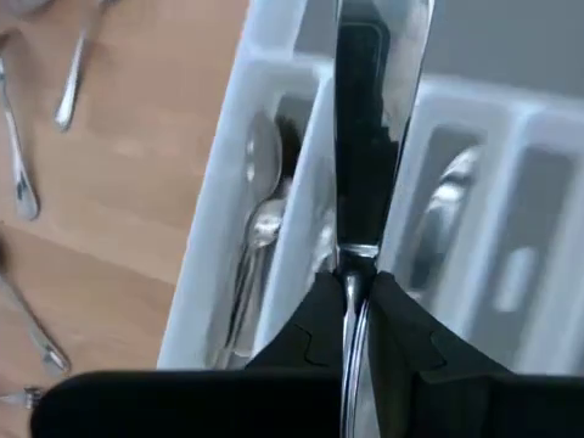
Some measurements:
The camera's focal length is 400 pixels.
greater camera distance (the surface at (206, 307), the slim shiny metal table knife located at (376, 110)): surface at (206, 307)
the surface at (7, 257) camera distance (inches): 16
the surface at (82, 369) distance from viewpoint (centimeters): 36
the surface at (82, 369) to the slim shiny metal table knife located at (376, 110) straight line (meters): 0.38
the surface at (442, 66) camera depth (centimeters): 26
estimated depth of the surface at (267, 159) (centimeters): 27
